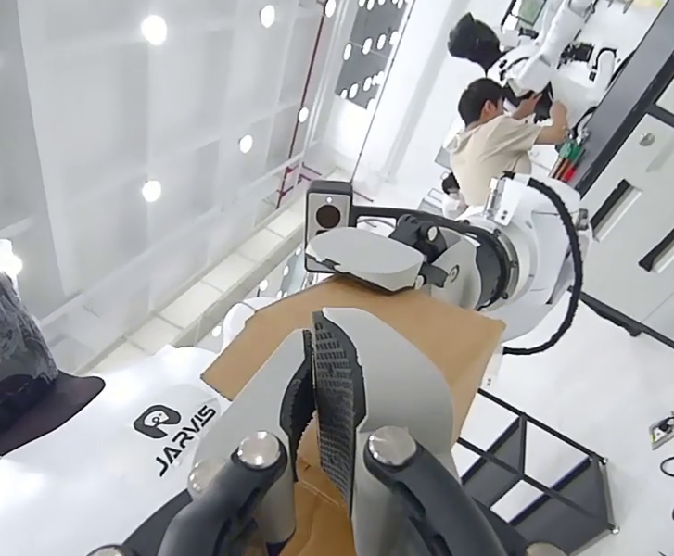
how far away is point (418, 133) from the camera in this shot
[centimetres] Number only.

687.1

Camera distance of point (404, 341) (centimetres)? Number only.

10.2

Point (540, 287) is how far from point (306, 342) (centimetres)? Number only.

29.3

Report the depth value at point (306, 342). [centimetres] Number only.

11.9

